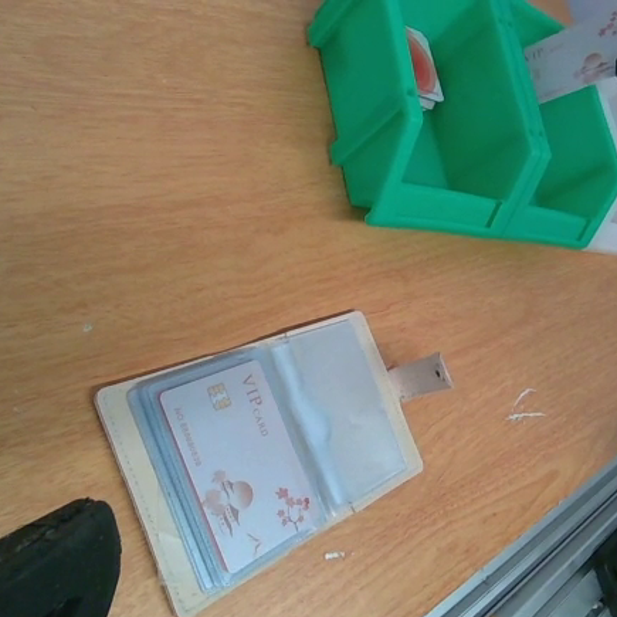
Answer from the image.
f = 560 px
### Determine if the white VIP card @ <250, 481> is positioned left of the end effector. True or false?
true

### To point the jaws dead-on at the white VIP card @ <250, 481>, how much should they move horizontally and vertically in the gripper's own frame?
6.0 centimeters left; 10.1 centimeters down.

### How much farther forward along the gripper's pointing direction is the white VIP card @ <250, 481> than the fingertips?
Roughly 13.0 centimeters.

